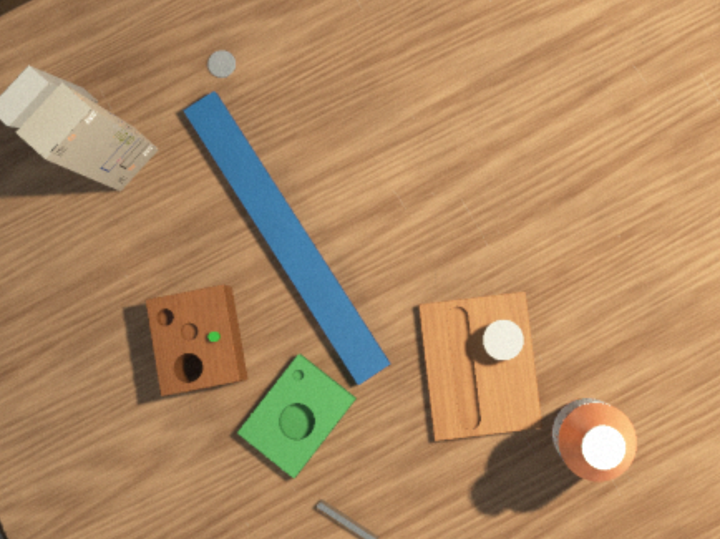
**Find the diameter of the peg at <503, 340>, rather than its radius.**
Approx. 3.3 centimetres.

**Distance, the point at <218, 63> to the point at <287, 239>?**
Approx. 17.1 centimetres.

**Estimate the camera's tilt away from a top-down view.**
Approx. 7°.

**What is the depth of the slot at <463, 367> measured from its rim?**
Approx. 0.6 centimetres.

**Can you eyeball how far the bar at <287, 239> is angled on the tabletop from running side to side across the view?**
Approx. 57°.

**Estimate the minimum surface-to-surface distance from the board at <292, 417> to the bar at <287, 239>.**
Approx. 1.1 centimetres.

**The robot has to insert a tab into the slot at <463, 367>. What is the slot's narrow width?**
Approx. 1.8 centimetres.

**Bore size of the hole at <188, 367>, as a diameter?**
Approx. 2.5 centimetres.

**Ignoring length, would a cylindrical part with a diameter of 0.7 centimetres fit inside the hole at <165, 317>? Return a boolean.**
True

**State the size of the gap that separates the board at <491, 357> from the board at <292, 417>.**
Approx. 6.2 centimetres.

